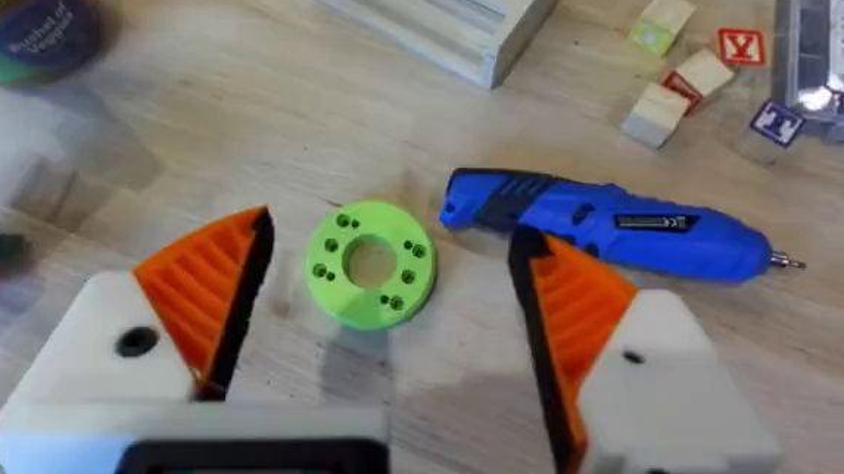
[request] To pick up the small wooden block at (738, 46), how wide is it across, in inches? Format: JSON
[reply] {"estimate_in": 1.3}
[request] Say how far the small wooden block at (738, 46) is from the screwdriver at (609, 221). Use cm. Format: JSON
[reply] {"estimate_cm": 17.7}
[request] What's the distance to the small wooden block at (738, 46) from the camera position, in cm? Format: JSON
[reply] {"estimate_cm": 38.5}
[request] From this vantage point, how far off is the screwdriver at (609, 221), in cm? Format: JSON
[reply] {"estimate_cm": 33.3}
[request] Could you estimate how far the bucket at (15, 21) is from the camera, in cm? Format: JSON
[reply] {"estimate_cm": 38.6}
